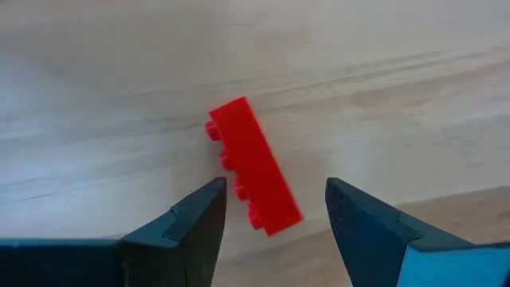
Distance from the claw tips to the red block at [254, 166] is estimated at 2 cm.
